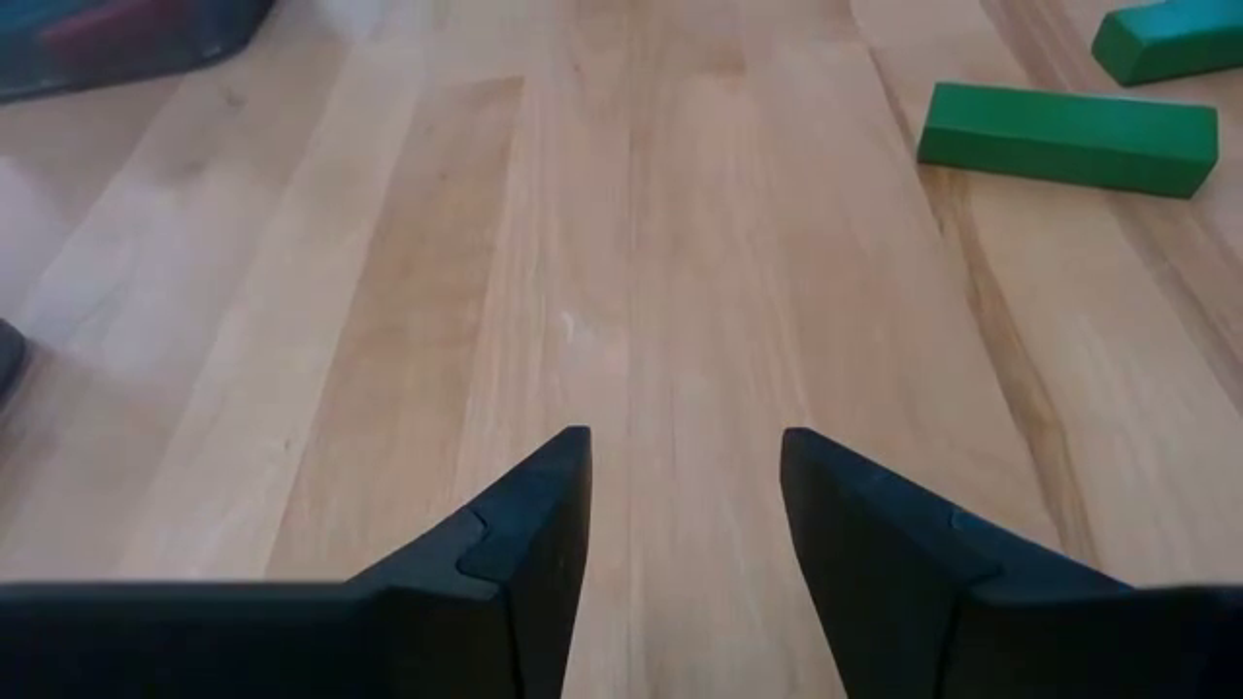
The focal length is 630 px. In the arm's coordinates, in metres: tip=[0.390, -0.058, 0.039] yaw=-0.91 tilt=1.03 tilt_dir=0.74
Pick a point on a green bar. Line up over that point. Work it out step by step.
Green bar: at (1098, 142)
Where the gripper would land: (696, 559)
Error right in the image ~ 0.124 m
Error up in the image ~ 0.105 m
Image right, in the arm's axes = (cos(yaw), sin(yaw)) = (cos(-0.91), sin(-0.91)) = (0.614, -0.790)
Image up, in the arm's axes = (-sin(yaw), cos(yaw)) = (0.790, 0.614)
Move = error right * image right + error up * image up = 0.124 * (0.614, -0.790) + 0.105 * (0.790, 0.614) = (0.159, -0.033) m
Target = tip + move = (0.390, -0.058) + (0.159, -0.033) = (0.549, -0.091) m
Length of the move = sqrt(0.159**2 + (-0.033)**2) = 0.162 m
Lined up before moving (within 0.02 m)? 0.162 >= 0.02, so no
